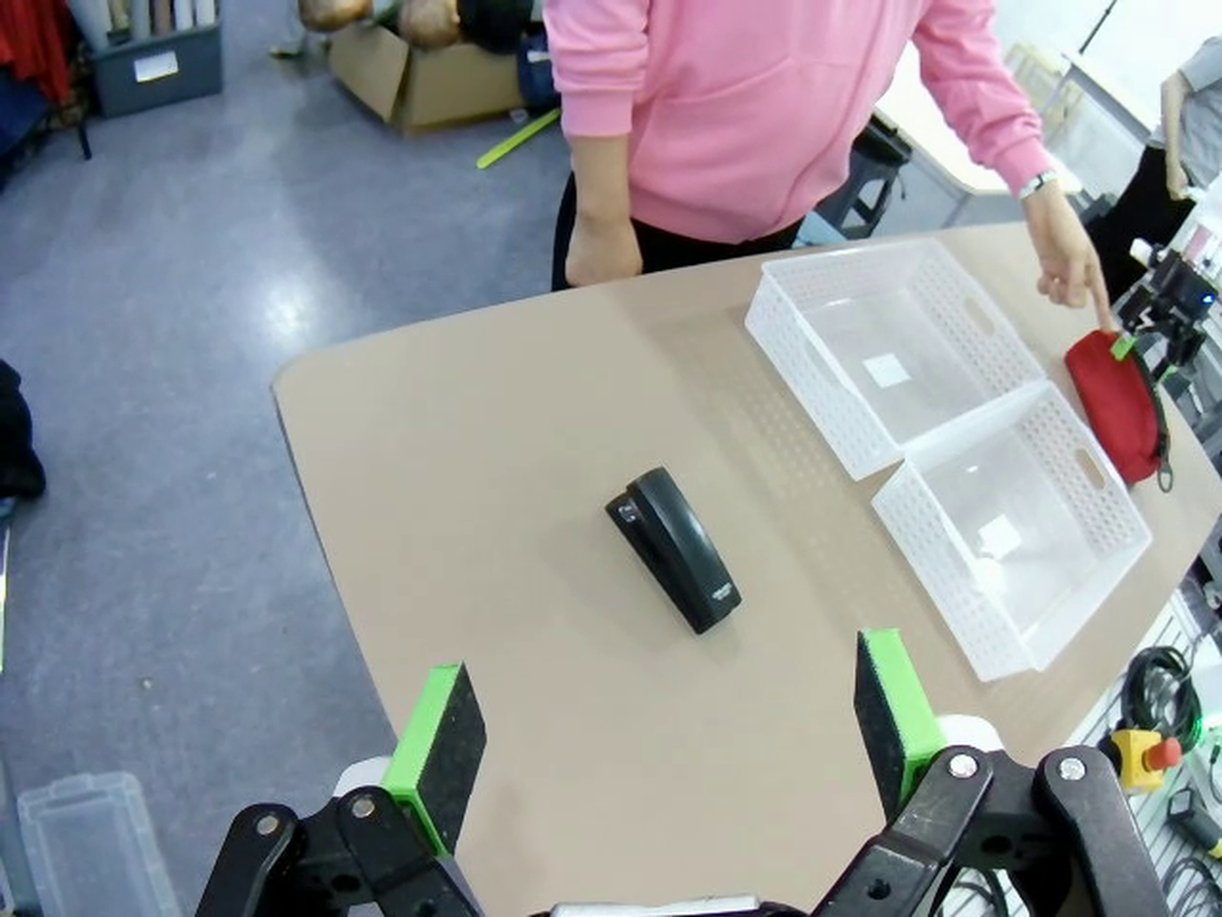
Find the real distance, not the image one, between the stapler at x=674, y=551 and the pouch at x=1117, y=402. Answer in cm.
68 centimeters

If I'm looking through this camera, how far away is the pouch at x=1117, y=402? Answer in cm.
73 centimeters

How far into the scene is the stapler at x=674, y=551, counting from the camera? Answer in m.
0.47 meters

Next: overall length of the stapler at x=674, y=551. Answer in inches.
4 inches

